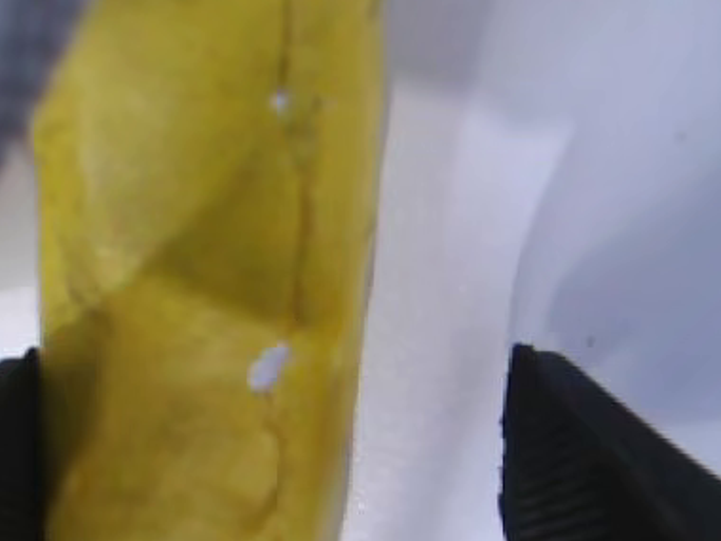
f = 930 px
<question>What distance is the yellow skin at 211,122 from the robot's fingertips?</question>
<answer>0.05m</answer>
